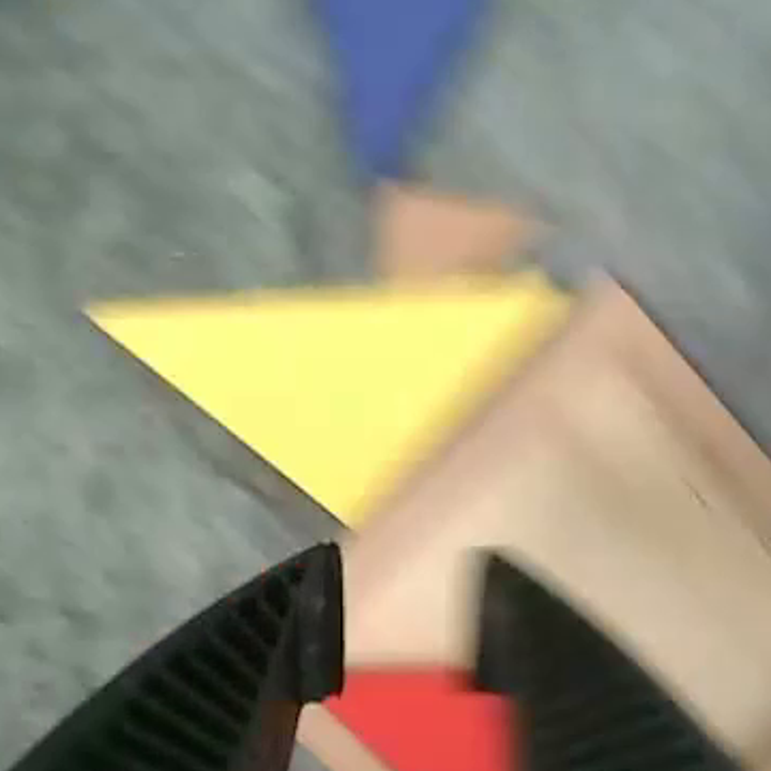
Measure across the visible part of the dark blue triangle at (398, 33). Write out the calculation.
Actual span ≈ 3.1 cm
Opposite edges: (332, 47), (477, 18)
Apparent span = sqrt((477 - 332)^2 + (47 - 18)^2) = 148 px
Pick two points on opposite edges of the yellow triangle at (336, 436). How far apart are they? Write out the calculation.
Actual span ≈ 5.1 cm
Opposite edges: (326, 289), (342, 520)
Apparent span = sqrt((342 - 326)^2 + (520 - 289)^2) = 232 px
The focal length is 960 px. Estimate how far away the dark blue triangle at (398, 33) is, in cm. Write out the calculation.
Distance from the camera = focal length * actual span / apparent span = 960 * 3.1 / 148 = 20.1 cm
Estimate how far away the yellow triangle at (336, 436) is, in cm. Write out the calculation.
Distance from the camera = focal length * actual span / apparent span = 960 * 5.1 / 232 = 21.1 cm
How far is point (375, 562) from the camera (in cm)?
22.0
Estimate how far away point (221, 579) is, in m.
0.214
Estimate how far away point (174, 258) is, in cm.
20.4
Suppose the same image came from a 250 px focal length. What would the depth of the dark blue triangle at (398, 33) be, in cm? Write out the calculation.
Distance from the camera = focal length * actual span / apparent span = 250 * 3.1 / 148 = 5.2 cm
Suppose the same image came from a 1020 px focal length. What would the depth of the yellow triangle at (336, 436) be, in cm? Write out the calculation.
Distance from the camera = focal length * actual span / apparent span = 1020 * 5.1 / 232 = 22.4 cm
